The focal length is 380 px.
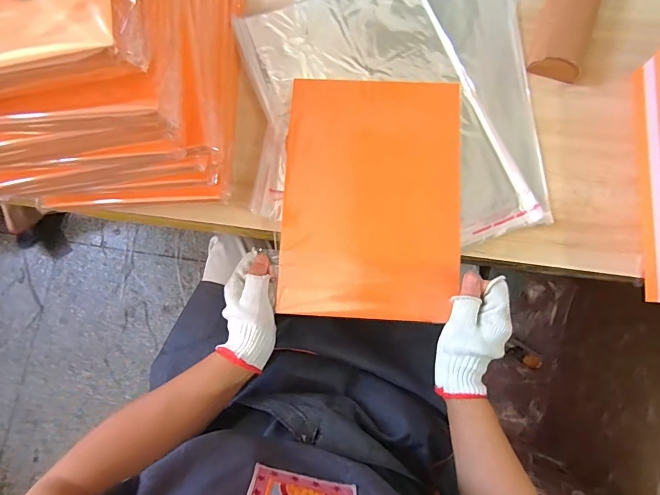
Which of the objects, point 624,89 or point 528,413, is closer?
point 624,89

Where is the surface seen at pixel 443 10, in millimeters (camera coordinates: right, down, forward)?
(162, -338, 541)

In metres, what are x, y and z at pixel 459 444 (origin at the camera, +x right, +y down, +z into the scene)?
(0.135, 0.206, 0.394)

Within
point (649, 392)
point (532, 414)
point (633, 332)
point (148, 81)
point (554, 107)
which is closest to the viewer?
point (148, 81)

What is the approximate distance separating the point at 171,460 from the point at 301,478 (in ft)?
0.331

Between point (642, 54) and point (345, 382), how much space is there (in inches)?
23.18

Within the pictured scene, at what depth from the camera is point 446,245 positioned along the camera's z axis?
0.440 metres

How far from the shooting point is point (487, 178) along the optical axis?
0.470 meters

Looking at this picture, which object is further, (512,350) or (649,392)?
(512,350)

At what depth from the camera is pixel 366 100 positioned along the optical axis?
0.475m

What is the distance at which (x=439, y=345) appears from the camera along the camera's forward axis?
0.409 meters

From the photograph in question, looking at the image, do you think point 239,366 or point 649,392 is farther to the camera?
point 649,392

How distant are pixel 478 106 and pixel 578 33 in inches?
6.29

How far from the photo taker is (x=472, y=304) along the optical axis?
0.395 metres

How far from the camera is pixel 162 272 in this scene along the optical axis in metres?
1.229

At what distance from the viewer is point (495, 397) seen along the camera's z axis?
1180mm

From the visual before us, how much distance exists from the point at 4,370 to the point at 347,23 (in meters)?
1.410

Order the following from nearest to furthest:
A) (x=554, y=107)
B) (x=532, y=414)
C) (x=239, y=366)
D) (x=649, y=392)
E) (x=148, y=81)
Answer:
(x=148, y=81) → (x=239, y=366) → (x=554, y=107) → (x=649, y=392) → (x=532, y=414)

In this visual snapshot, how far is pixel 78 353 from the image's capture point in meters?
1.205

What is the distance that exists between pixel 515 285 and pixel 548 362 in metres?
0.279

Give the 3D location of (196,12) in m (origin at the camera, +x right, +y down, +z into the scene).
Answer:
(-0.138, -0.244, 0.398)

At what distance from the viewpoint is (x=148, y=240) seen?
1235 millimetres

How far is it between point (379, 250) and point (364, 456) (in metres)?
0.227
